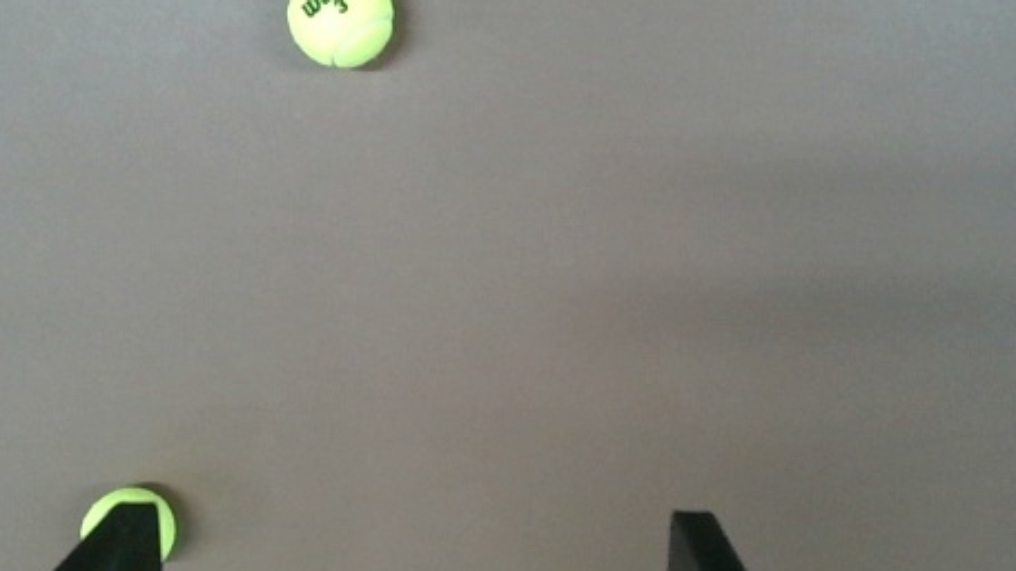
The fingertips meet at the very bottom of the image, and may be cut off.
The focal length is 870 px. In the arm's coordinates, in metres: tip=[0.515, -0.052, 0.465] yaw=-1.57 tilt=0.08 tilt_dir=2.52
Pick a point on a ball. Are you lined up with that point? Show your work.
Ball: at (342, 10)
Where the gripper would land: (486, 219)
Gap right in the picture ~ -0.087 m
Gap up in the picture ~ 0.144 m
Picture right, in the arm's axes = (cos(yaw), sin(yaw)) = (cos(-1.57), sin(-1.57)) = (0.001, -1.000)
Picture up, in the arm's axes = (-sin(yaw), cos(yaw)) = (1.000, 0.001)
Move = gap right * picture right + gap up * picture up = -0.087 * (0.001, -1.000) + 0.144 * (1.000, 0.001) = (0.144, 0.087) m
Goal = tip + move = (0.515, -0.052) + (0.144, 0.087) = (0.659, 0.035) m
Distance to move = sqrt(0.144**2 + 0.087**2) = 0.168 m
Lined up (within 0.02 m)? 0.168 >= 0.02, so no
